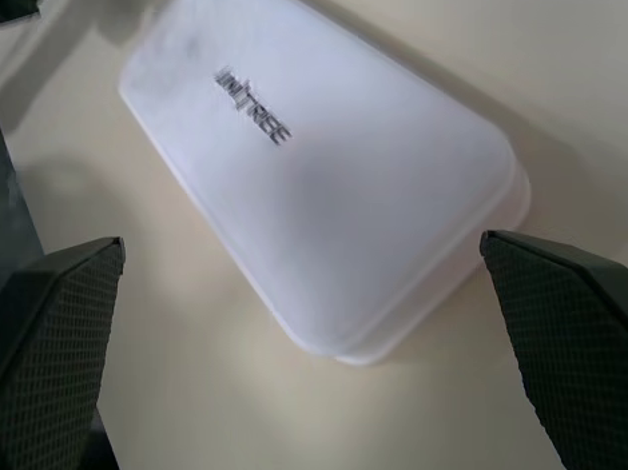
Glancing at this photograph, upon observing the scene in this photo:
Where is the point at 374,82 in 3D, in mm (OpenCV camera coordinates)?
(18, -47, 160)

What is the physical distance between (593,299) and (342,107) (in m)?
0.105

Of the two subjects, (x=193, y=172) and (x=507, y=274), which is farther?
(x=193, y=172)

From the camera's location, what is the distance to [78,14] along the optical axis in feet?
1.141

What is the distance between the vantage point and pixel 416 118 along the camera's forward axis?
147 mm

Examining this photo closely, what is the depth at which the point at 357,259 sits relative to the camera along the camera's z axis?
5.61 inches

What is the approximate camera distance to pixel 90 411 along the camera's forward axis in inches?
3.14

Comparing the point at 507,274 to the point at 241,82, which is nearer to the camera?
the point at 507,274

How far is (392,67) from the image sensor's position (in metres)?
0.160

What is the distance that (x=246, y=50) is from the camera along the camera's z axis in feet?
0.642

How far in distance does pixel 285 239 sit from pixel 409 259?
4.0cm

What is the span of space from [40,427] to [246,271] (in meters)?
0.105

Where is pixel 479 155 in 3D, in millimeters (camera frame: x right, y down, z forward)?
(41, -20, 135)

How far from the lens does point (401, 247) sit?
0.137m

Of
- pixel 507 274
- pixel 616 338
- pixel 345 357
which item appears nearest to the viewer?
pixel 616 338

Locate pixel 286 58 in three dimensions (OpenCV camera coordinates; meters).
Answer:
(-0.010, -0.063, 0.183)

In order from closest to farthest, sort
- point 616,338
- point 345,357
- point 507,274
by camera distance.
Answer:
point 616,338 → point 507,274 → point 345,357

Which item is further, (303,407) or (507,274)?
(303,407)

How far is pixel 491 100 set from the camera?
0.168 m

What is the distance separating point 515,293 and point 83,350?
7.2cm

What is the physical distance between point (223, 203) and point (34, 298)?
0.114 metres

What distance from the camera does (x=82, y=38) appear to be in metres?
0.334

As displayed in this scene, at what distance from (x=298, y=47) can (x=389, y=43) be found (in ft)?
0.123
